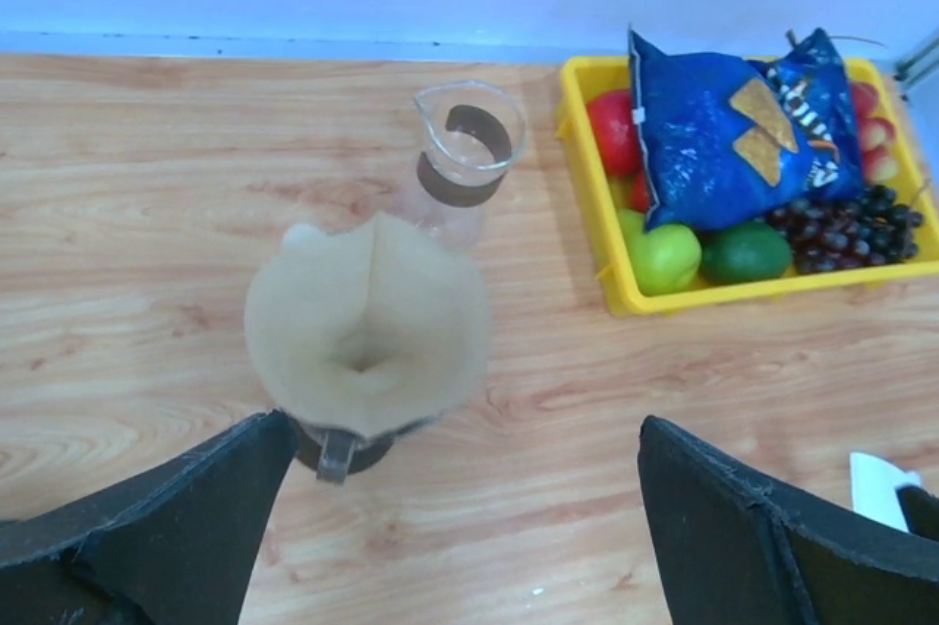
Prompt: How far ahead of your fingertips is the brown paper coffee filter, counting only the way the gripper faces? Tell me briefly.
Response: Roughly 11.7 centimeters.

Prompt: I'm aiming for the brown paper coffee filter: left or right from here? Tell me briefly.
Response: It's left for the brown paper coffee filter.

